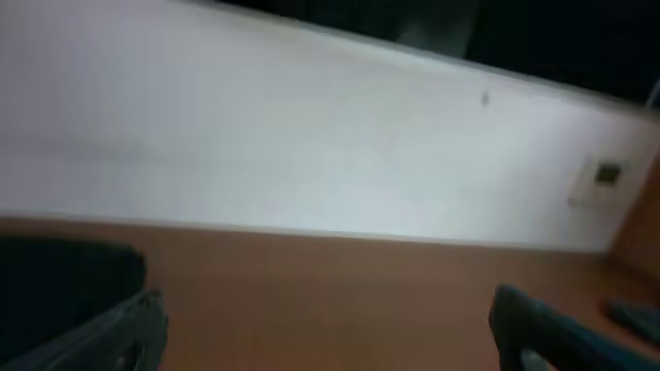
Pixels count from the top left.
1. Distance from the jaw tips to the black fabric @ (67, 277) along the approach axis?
205 millimeters
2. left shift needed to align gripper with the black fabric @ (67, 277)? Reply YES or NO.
YES
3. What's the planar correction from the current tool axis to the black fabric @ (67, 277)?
left by 284 millimeters, down by 174 millimeters
